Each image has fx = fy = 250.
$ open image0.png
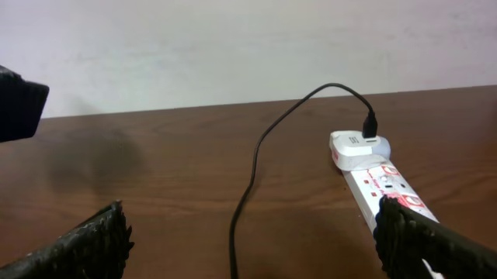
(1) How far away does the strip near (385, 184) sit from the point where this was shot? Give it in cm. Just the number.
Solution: 30.5
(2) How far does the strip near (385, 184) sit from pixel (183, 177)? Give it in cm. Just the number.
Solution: 28.4
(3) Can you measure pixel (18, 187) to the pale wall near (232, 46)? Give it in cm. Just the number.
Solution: 47.8
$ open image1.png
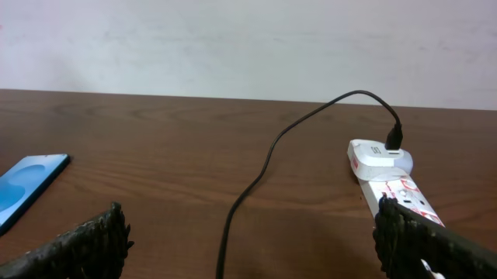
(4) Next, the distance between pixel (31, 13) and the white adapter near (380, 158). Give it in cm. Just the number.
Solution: 77.9
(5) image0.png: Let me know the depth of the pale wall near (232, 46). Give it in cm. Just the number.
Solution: 56.2
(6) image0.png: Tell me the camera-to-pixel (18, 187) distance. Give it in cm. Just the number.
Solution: 42.1
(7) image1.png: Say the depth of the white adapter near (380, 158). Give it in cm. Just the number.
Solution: 31.7
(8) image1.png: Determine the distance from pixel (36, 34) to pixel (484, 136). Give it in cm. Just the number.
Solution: 98.4
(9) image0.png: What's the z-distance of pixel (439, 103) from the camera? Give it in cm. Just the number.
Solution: 51.9
